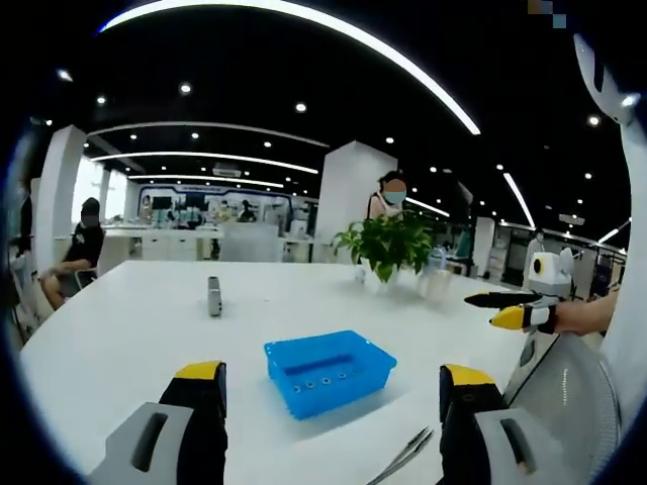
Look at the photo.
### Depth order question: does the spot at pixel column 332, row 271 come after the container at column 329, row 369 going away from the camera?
yes

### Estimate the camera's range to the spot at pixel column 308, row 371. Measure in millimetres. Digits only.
313

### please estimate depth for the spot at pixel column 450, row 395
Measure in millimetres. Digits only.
74

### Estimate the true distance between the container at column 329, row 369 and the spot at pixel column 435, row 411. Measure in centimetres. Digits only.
18.8

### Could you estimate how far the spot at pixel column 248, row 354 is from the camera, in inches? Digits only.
13.1

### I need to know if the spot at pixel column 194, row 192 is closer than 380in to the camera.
yes

